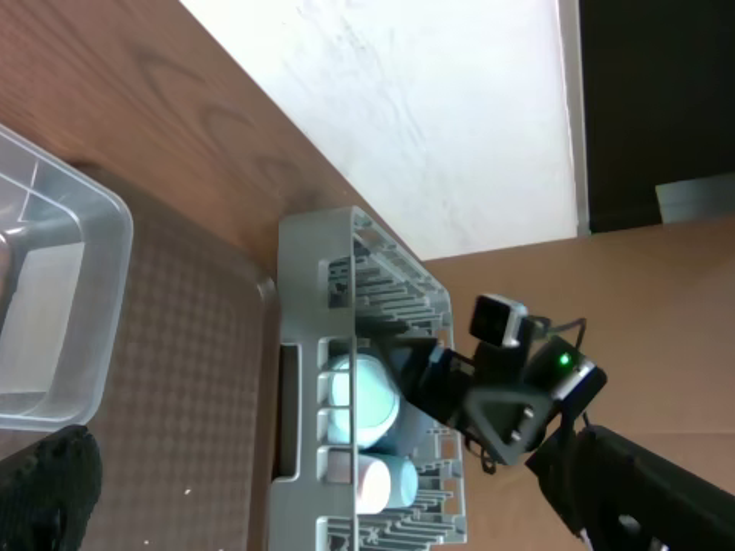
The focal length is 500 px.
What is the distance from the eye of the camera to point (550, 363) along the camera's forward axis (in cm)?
49.7

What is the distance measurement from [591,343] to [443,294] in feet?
1.04

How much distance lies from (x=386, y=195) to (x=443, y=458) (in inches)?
19.77

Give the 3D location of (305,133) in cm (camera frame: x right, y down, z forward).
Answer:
(-9.4, -21.3, 74.3)

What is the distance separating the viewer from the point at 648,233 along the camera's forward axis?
41.20 inches

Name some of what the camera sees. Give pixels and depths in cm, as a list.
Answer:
- tub (68, 306): 27.6 cm
- rack (314, 306): 58.1 cm

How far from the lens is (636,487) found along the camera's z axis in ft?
0.26

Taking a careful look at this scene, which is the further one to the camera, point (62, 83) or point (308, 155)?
point (308, 155)

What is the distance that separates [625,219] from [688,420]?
0.40 meters

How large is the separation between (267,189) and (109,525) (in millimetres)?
405

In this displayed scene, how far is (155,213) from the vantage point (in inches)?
16.77

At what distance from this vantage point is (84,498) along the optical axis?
0.09 m

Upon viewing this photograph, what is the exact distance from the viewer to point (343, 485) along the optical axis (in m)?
0.51

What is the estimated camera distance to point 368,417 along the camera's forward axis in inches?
22.37

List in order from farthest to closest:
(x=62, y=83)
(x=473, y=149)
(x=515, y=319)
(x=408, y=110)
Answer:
(x=473, y=149) → (x=408, y=110) → (x=515, y=319) → (x=62, y=83)

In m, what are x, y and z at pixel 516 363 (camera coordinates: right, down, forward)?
(0.133, 0.079, 0.458)

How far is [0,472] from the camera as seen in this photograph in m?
0.07
